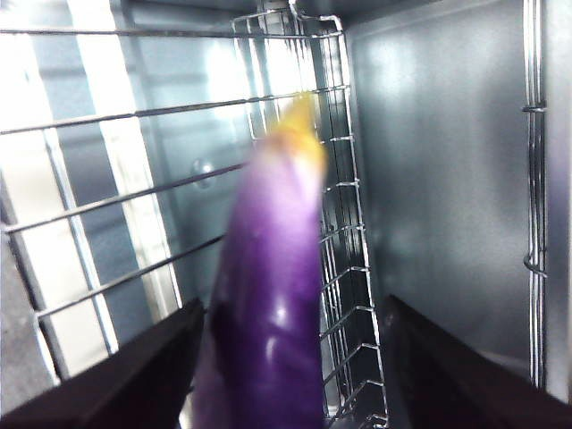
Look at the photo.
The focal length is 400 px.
Tell me the distance between the camera and the eggplant at (269, 304). (Unit: inches)
=> 4.4 in.
At what distance from the camera does the spot at pixel (249, 174) appear? (Unit: inches)
=> 5.3 in.
how about the oven at (437, 162), is it farther than 4 in from the camera
=> Yep.
how far apart the oven at (437, 162) and the spot at pixel (29, 349)
(Unit: inches)
=> 9.2 in.
What distance separates the spot at pixel (29, 349) from the camera? (Unit: inches)
=> 6.7 in.
